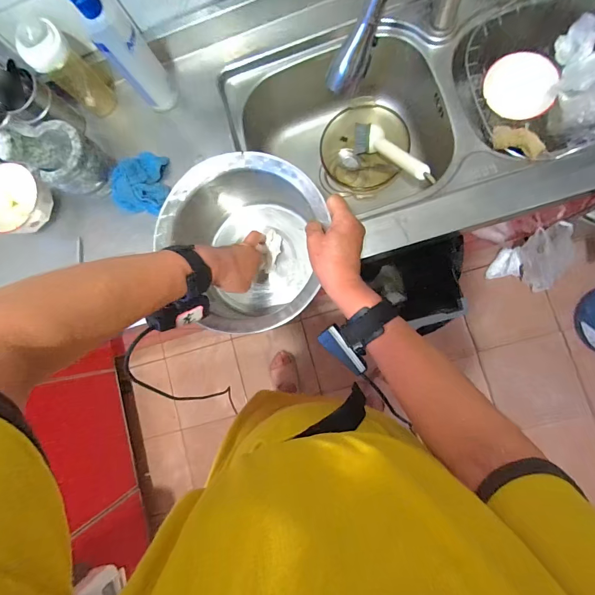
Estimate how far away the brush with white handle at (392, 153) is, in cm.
64.9
